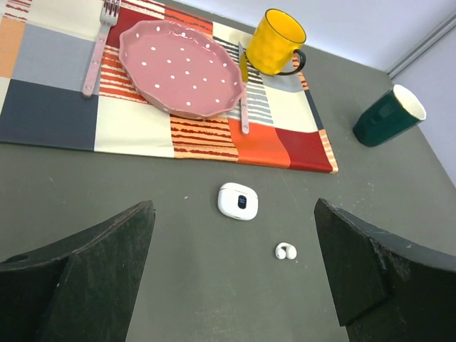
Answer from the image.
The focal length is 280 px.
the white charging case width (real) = 5.2cm
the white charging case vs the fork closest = the white charging case
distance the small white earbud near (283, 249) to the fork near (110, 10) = 44.5cm
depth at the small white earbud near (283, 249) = 36.6cm
